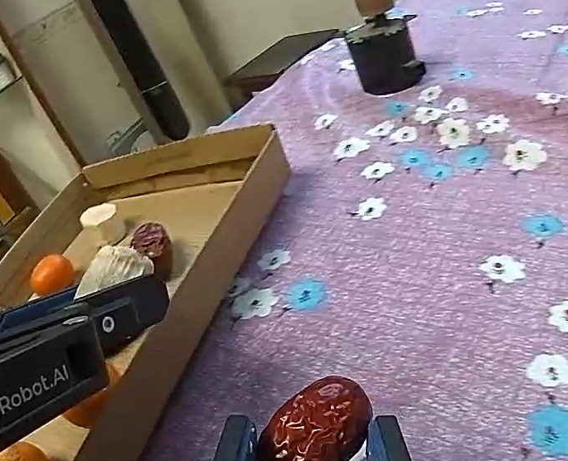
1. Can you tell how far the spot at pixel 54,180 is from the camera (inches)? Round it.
roughly 81 in
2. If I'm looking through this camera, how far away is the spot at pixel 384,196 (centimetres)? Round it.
roughly 31 cm
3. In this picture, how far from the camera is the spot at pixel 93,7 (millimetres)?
roughly 1739 mm
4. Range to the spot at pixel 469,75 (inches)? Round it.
roughly 16 in
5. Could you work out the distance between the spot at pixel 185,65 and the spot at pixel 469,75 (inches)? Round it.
roughly 68 in
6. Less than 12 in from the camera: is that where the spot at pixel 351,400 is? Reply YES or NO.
YES
